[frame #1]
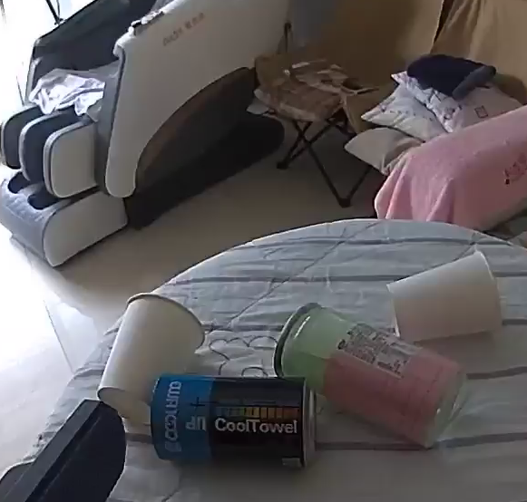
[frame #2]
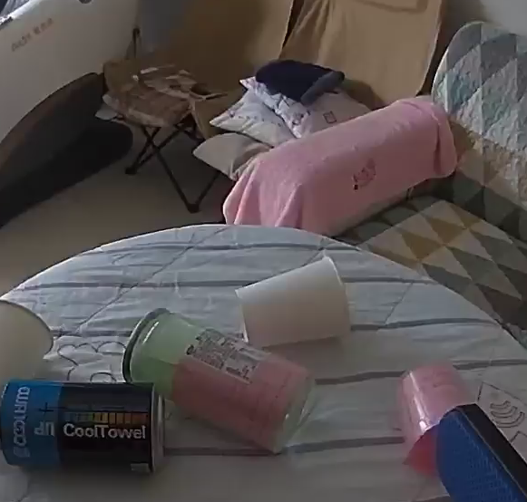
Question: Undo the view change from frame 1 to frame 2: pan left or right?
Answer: Left

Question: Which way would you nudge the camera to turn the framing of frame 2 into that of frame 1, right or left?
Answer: Left

